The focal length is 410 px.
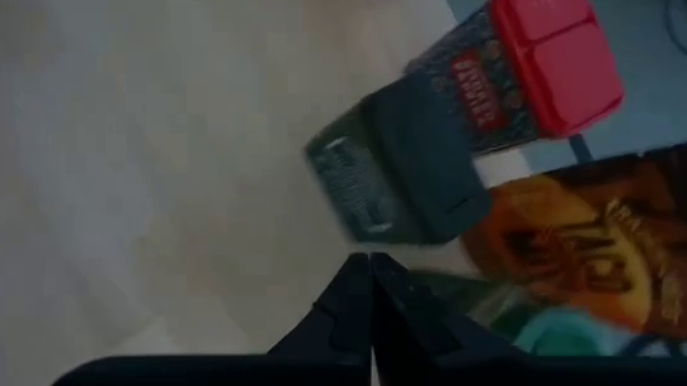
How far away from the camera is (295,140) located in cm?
20.5

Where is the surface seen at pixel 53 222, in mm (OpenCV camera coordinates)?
(-213, 22, 291)

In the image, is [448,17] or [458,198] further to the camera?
[448,17]

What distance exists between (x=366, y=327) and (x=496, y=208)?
153 mm

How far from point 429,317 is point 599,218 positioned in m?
0.124

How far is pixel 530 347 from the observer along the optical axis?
0.392 ft

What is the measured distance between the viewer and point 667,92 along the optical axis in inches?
63.61

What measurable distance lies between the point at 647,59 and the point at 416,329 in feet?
6.502

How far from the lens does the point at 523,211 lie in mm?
187

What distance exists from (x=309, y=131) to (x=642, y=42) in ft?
6.180

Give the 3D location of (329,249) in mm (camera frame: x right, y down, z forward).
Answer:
(-7, 28, 205)

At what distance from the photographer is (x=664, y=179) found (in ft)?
0.457

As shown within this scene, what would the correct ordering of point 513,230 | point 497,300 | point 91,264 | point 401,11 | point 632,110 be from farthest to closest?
point 632,110 > point 91,264 > point 401,11 > point 513,230 > point 497,300

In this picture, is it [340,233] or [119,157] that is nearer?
[340,233]

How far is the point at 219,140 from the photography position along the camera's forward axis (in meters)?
0.193

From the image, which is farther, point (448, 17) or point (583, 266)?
point (448, 17)

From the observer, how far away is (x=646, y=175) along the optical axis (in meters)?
0.143

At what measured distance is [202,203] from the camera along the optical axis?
18.8 cm

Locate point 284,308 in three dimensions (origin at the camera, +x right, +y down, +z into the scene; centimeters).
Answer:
(-2.9, 5.6, 19.6)

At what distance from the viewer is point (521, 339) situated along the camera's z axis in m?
0.120

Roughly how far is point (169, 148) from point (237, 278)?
6.8cm

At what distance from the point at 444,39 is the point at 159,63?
0.134 metres

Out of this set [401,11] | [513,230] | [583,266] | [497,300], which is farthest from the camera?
[401,11]
